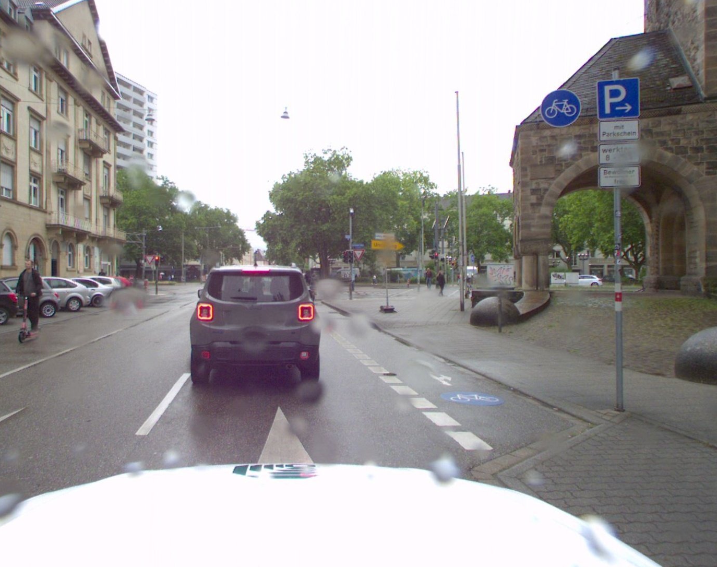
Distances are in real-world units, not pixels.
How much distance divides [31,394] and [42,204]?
29.2 meters

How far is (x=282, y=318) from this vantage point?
628cm

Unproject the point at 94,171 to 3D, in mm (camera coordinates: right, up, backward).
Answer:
(-22401, 9286, -38992)

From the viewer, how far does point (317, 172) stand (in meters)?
74.1

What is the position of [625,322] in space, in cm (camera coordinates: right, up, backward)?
(626, -93, -1378)

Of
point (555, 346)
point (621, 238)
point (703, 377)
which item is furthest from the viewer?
point (621, 238)

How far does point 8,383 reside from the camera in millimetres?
6586

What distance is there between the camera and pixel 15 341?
11.2m

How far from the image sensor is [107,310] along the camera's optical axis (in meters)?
22.6

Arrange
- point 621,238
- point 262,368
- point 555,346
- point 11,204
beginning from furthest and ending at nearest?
1. point 621,238
2. point 11,204
3. point 555,346
4. point 262,368

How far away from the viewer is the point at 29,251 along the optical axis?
30.1m

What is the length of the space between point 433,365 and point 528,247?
12.3 metres

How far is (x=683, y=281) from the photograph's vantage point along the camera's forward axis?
20.6 m

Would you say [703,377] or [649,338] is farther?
[649,338]

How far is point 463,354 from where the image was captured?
10.1 metres

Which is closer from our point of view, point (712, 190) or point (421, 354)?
point (421, 354)

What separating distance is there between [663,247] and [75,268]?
3545 cm

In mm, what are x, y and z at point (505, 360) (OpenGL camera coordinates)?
(2369, -1293, -9299)

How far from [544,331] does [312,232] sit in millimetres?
62371

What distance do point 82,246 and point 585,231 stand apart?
197 feet

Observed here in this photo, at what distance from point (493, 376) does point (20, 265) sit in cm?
2842

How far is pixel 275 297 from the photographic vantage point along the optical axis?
651 cm
